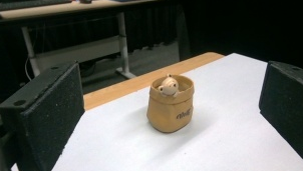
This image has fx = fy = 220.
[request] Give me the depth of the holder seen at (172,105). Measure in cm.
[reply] 36 centimeters
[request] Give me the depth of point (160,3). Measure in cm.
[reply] 138 centimeters
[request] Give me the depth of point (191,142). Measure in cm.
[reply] 36 centimeters
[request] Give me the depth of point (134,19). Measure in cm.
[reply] 243 centimeters
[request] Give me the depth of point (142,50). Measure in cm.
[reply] 265 centimeters
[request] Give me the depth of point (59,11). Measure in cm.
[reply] 119 centimeters
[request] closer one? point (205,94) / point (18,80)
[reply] Point (205,94)
